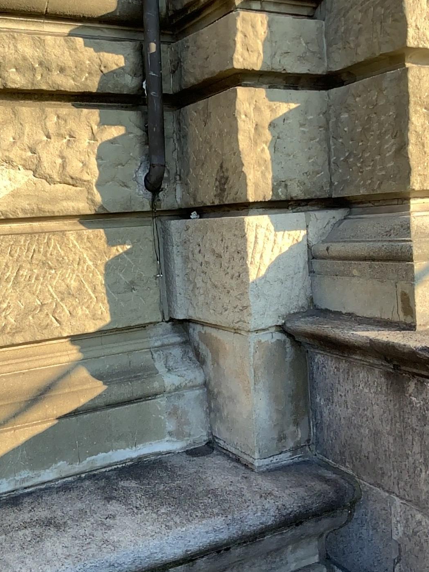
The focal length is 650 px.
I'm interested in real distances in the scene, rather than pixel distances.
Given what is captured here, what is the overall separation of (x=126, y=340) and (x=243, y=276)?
0.65 m

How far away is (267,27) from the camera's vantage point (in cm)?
258

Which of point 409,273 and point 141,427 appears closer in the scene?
point 409,273

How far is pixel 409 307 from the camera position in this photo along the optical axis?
2262 millimetres

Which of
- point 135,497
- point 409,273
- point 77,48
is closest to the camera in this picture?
point 409,273

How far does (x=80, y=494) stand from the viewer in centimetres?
247

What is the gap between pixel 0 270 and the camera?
2573 millimetres

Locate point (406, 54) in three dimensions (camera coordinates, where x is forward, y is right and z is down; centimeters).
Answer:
(232, 69, -83)

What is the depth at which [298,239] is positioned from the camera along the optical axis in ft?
8.58

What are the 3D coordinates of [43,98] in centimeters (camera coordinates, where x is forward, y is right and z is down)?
(260, -69, -76)

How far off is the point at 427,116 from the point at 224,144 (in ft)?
2.55

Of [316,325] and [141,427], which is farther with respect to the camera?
[141,427]

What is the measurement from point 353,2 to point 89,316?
165 cm

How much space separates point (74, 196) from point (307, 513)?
155cm

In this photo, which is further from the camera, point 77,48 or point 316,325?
point 77,48

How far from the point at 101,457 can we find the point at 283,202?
4.21 feet

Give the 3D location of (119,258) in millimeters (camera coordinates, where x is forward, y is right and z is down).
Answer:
(2831, -410, -123)

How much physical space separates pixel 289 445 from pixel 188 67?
167 centimetres

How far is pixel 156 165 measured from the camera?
2878mm

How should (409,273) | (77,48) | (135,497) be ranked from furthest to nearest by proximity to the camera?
(77,48) > (135,497) > (409,273)

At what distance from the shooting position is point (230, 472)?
8.54 feet

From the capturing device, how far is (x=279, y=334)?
2.61 meters

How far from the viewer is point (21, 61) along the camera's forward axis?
255 cm
